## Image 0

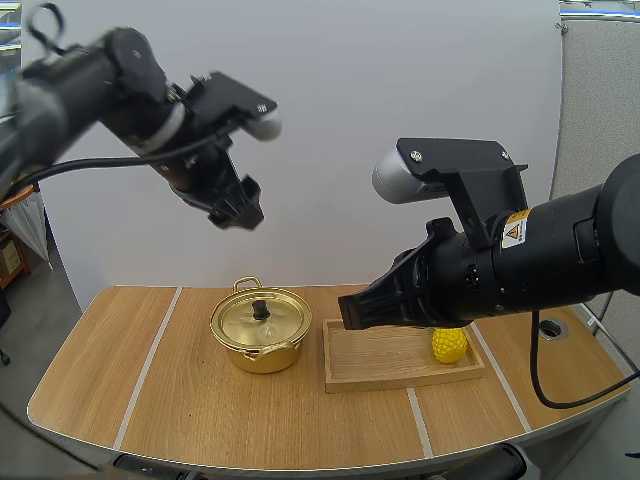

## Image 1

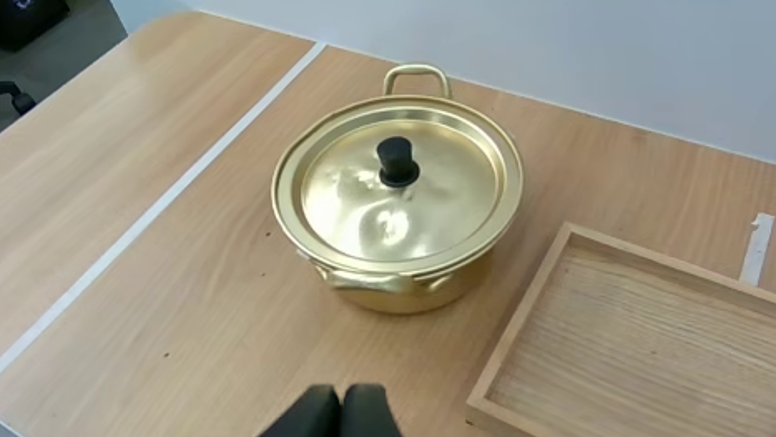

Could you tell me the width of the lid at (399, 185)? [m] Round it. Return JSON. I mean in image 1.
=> {"answer_m": 0.17}
